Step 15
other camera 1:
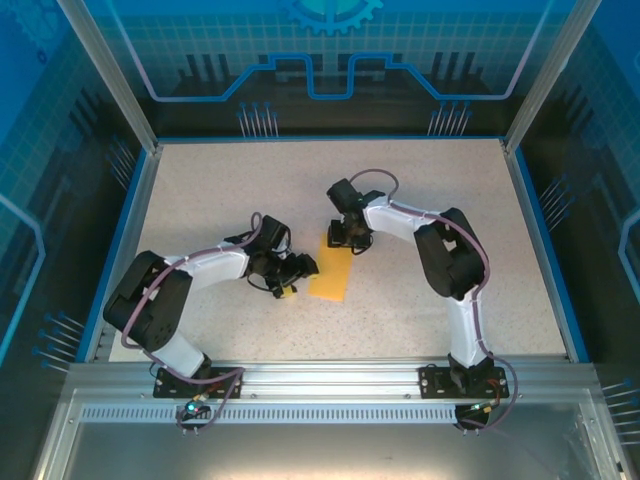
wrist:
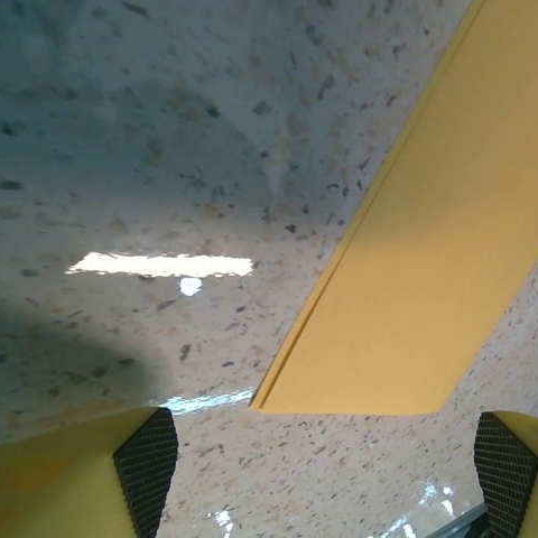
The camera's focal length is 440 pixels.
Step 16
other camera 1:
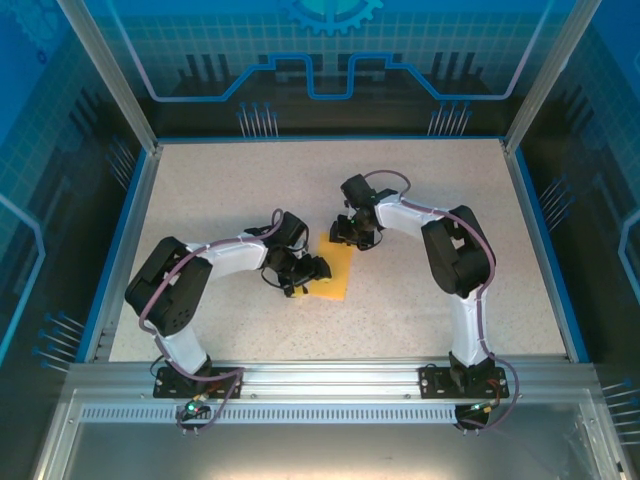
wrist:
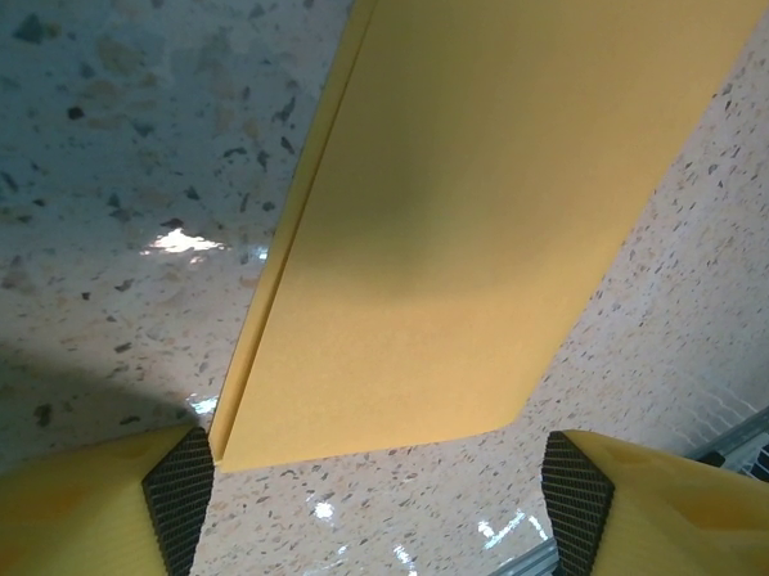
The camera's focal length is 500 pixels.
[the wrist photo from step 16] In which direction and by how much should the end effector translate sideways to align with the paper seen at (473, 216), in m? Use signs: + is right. 0.019
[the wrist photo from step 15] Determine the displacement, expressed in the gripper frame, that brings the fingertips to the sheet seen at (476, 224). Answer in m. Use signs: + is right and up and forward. (0.046, 0.024, 0.059)
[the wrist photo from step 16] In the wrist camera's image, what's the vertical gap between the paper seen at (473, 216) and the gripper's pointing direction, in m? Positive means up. 0.037
